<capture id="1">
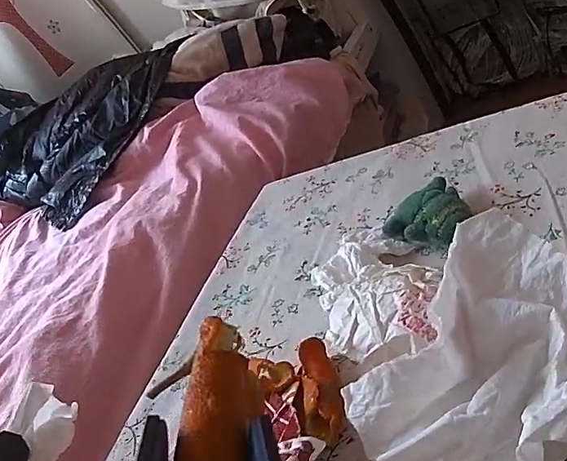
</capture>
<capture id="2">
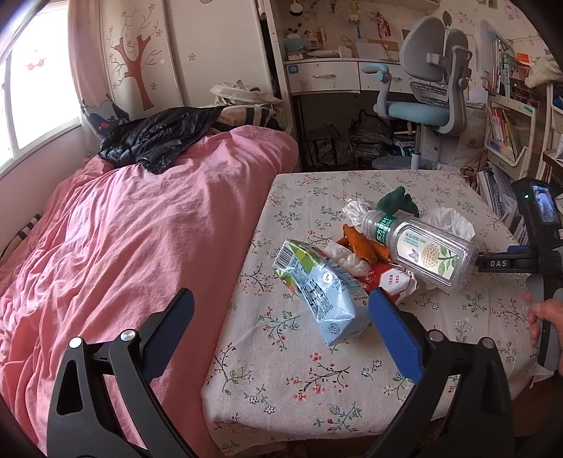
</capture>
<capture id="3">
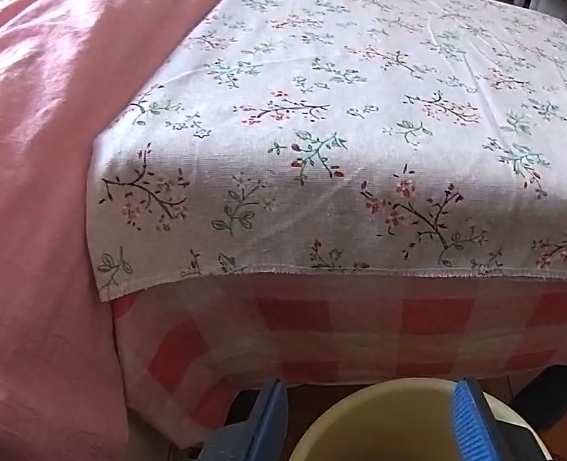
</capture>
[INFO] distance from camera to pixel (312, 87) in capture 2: 1.047 metres.
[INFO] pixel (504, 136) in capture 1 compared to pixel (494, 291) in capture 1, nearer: Pixel (494, 291) in capture 1.
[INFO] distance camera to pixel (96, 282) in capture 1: 0.491 metres.
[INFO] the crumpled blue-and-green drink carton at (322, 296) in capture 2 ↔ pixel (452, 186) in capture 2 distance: 0.448 metres.
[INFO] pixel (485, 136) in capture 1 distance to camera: 0.413 metres.
